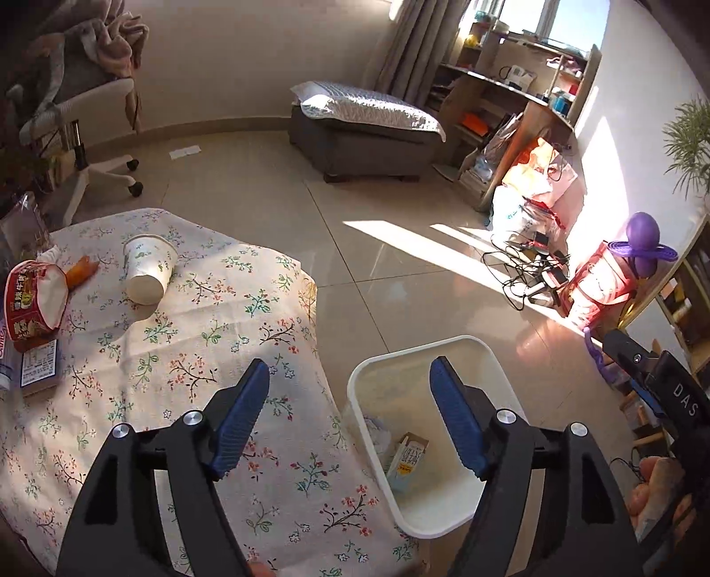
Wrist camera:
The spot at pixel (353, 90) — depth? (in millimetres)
approx. 1046 millimetres

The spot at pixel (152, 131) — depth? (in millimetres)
approx. 1107 millimetres

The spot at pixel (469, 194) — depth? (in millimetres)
approx. 1316 millimetres

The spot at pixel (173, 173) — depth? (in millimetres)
approx. 951 millimetres

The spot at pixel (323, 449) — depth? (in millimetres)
approx. 220 millimetres

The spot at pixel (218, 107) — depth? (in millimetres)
approx. 1219 millimetres

